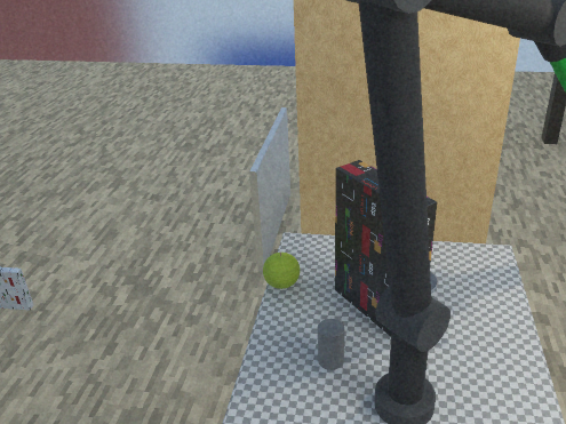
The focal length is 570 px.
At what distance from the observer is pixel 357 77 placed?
4.790 ft

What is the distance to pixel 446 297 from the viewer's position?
1129 mm

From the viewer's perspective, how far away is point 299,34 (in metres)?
1.432

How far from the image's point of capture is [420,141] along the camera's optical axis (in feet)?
2.002

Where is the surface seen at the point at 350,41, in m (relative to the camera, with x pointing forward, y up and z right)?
(1.417, 0.428, 0.171)

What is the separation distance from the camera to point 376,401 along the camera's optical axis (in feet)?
2.903

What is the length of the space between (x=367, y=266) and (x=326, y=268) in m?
0.212

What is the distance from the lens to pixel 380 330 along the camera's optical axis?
41.63 inches

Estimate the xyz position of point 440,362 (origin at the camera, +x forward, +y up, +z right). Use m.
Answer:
(0.980, -0.265, 0.278)

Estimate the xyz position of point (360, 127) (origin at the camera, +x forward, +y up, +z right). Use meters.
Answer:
(1.529, 0.230, 0.212)

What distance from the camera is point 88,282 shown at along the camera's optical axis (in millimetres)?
2702

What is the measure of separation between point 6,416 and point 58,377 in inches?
8.34

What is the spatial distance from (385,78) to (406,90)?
2.6 cm

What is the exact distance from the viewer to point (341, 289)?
114.3cm

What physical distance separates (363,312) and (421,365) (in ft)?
0.917

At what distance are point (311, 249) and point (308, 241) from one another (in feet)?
0.112

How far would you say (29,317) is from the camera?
98.94 inches
